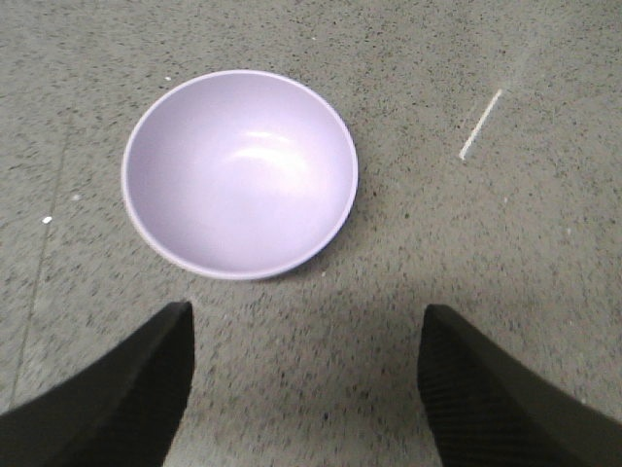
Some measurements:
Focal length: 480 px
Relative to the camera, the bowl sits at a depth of 32 centimeters.
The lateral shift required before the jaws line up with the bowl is 5 centimeters to the left.
